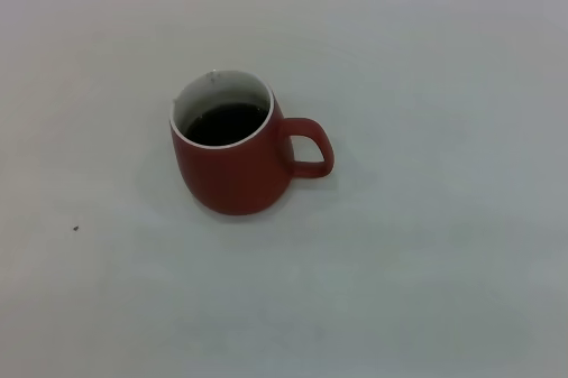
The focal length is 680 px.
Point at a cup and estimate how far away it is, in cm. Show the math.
Pixel: (234, 157)
Opposite edges: (209, 73), (278, 199)
Apparent size = sqrt((278 - 209)**2 + (199 - 73)**2) = 144 px
Real size ~ 11.5 cm
Depth = focal length * real size / apparent size = 680 * 11.5 / 144 = 54.3 cm
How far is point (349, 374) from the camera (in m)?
0.498
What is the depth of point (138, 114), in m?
0.628
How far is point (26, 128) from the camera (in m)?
0.624
